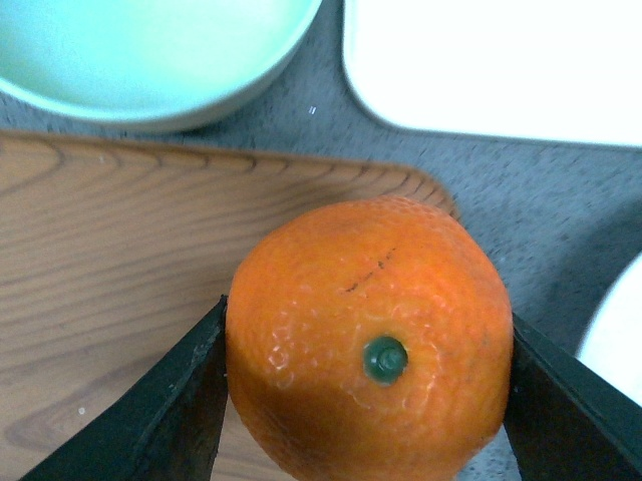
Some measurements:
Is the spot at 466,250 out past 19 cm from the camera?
no
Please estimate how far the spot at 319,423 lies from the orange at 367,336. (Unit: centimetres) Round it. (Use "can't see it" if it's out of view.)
2
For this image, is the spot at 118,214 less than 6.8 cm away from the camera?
no
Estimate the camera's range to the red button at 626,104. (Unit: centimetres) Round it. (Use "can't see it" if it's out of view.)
can't see it
